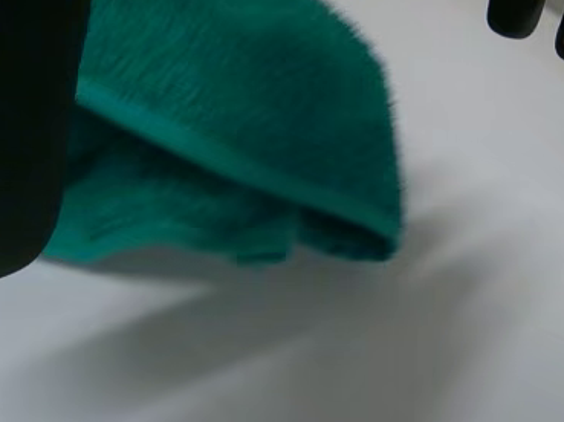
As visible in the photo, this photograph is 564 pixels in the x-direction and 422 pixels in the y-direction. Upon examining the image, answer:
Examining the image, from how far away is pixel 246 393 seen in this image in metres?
0.309

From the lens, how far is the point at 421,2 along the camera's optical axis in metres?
0.541

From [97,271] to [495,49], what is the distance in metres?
0.375

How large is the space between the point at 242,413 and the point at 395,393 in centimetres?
8.2

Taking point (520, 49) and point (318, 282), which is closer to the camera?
point (318, 282)

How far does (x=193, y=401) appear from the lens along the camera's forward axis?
30.2cm

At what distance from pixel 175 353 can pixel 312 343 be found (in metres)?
0.073

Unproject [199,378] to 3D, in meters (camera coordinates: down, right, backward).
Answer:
(0.084, -0.041, -0.309)

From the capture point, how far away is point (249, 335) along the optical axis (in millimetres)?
328

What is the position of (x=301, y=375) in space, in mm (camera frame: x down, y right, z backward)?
(86, 11, -319)

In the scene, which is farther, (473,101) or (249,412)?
(473,101)

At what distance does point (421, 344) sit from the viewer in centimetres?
33.9

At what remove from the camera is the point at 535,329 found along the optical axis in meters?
0.355

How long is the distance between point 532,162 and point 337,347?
21.4 cm

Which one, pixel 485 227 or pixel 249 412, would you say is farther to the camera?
pixel 485 227

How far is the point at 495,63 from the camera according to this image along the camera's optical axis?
0.494 m

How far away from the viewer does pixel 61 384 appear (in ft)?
0.977

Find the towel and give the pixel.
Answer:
(226, 97)
